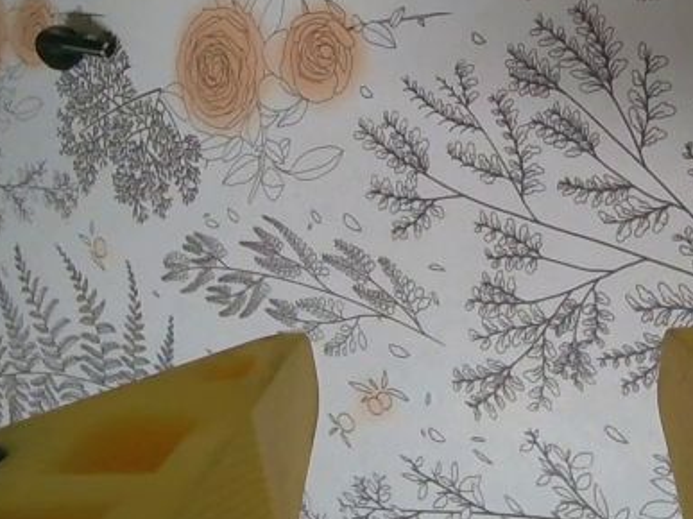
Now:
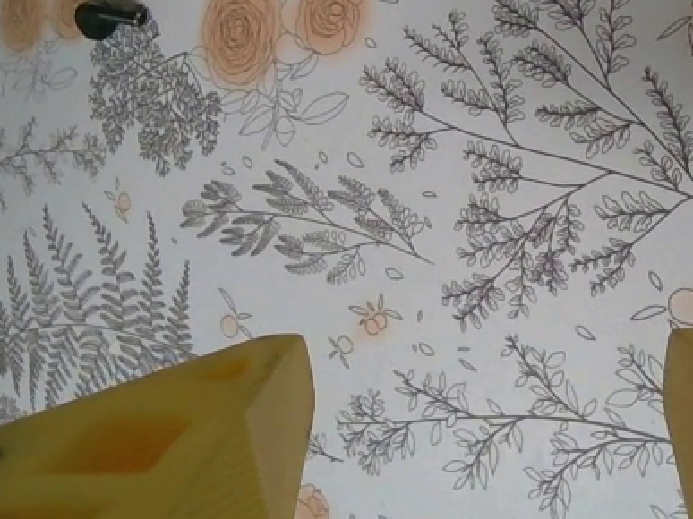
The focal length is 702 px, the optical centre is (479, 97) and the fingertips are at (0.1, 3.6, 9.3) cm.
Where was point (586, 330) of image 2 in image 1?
[617, 431]
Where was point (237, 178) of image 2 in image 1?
[221, 231]
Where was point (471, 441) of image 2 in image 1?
out of view
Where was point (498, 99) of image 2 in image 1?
[514, 166]
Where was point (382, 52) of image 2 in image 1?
[379, 104]
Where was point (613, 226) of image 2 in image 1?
[648, 319]
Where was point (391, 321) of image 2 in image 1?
[396, 401]
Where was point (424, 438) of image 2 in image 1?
out of view
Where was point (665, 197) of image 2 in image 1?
out of view
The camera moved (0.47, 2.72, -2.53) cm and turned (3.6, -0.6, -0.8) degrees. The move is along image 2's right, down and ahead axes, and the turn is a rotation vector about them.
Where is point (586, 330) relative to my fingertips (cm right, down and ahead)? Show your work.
Match in image 1: (617, 431)
Lens distortion: small
Corrected for the turn = (617, 431) rotated by (-3.6, 0.6, 0.8) degrees = (624, 490)
Parallax in y = 490 - 330 = 160 px
Pixels from centre = 490 - 97 = 393 px
Depth = (focal length * move down - pixels from centre * move ahead) / parallax = (702 * 2.72 - 393 * (-2.53)) / 160 = (1909.44 - (-994.29)) / 160 = 2903.73 / 160 = 18.1 cm
Right of the camera = (x - centre x) * depth / focal length = (586 - 479) * 18.1 / 702 = 2.8 cm
Down from the camera = (y - centre y) * depth / focal length = (330 - 97) * 18.1 / 702 = 6.0 cm
From the fingertips = (right, down, depth) - fingertips = (2.8, 6.0, 18.1) - (0.1, 3.6, 9.3) = (2.7, 2.4, 8.8) cm
Would the fingertips close on that exact spot? no
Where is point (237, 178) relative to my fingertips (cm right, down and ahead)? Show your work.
Match in image 1: (221, 231)
Lens distortion: small
Corrected for the turn = (221, 231) rotated by (-3.6, 0.6, 0.8) degrees = (224, 273)
Parallax in y = 273 - 178 = 95 px
Pixels from centre = 273 - 97 = 176 px
Depth = (focal length * move down - pixels from centre * move ahead) / parallax = (702 * 2.72 - 176 * (-2.53)) / 95 = (1909.44 - (-445.28)) / 95 = 2354.72 / 95 = 24.8 cm
Right of the camera = (x - centre x) * depth / focal length = (237 - 479) * 24.8 / 702 = -8.5 cm
Down from the camera = (y - centre y) * depth / focal length = (178 - 97) * 24.8 / 702 = 2.9 cm
From the fingertips = (right, down, depth) - fingertips = (-8.5, 2.9, 24.8) - (0.1, 3.6, 9.3) = (-8.6, -0.7, 15.5) cm
Would the fingertips close on that exact spot? no
